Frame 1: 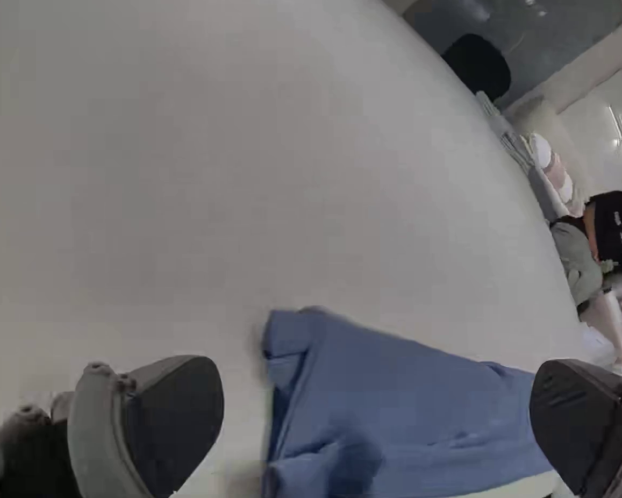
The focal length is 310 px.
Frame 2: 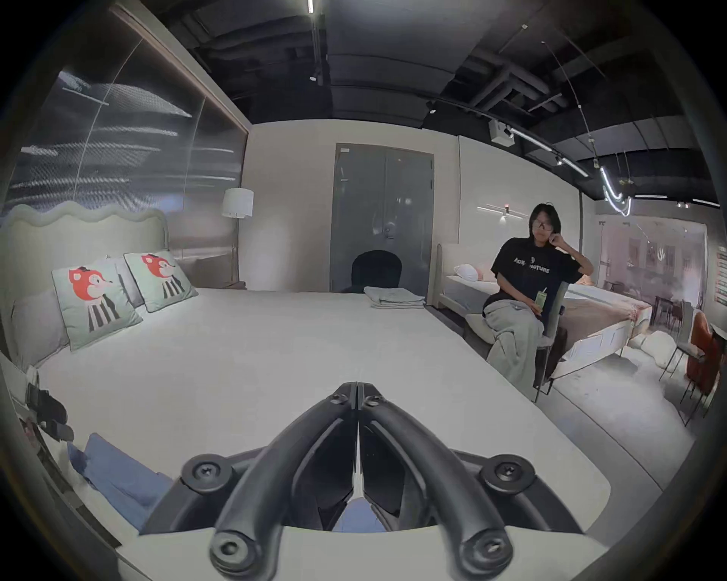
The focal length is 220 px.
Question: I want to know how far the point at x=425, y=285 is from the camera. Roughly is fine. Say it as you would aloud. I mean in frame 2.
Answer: Three hundred seventeen centimetres.

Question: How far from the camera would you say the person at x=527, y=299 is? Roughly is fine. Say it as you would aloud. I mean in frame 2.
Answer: Ninety-eight centimetres.

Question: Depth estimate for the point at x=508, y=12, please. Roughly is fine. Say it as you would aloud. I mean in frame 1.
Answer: One hundred seventy-five centimetres.

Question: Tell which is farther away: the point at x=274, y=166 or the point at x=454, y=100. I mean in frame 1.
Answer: The point at x=454, y=100.

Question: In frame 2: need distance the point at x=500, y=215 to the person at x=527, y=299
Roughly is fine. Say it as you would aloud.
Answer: Two hundred seventy-six centimetres.

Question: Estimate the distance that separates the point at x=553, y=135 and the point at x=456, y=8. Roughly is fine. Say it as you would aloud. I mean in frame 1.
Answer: One hundred sixty-nine centimetres.

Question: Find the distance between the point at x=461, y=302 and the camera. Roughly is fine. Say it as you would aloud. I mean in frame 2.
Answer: Two hundred thirty-seven centimetres.

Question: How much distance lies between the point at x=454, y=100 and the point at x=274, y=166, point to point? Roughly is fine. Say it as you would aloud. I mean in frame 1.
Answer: Seventy-six centimetres.

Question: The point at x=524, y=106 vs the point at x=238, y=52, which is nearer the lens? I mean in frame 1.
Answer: The point at x=238, y=52.

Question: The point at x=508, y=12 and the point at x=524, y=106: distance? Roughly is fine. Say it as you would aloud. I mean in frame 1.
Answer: One hundred three centimetres.

